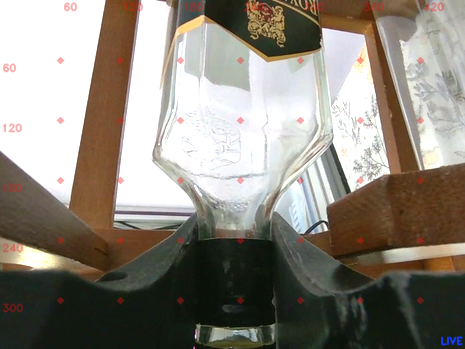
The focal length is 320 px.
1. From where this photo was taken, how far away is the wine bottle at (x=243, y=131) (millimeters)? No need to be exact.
106 mm
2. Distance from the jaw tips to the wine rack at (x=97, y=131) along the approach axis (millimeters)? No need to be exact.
55 mm
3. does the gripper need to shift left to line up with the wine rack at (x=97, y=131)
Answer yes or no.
yes
